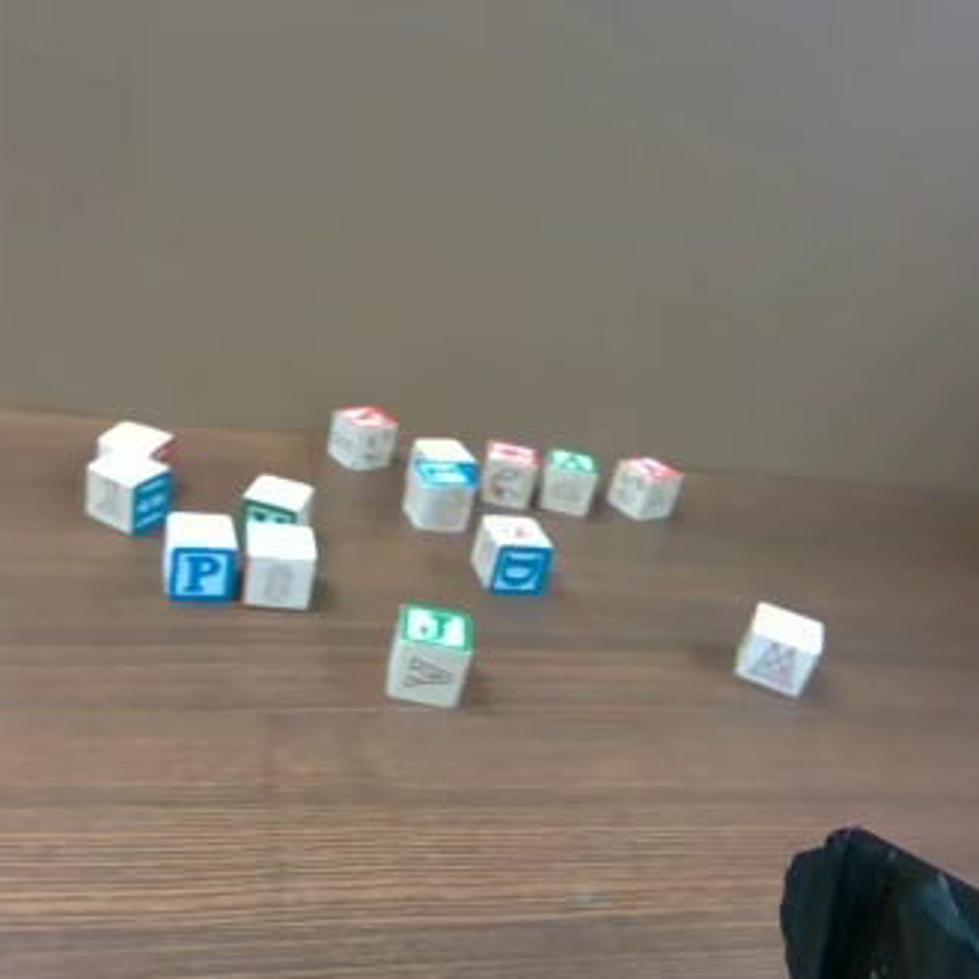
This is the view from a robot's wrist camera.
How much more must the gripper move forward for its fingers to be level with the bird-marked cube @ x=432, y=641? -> 10.6in
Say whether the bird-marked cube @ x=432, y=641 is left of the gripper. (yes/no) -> no
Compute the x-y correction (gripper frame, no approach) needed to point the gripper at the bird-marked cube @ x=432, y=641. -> 1.3in to the right and 5.6in down
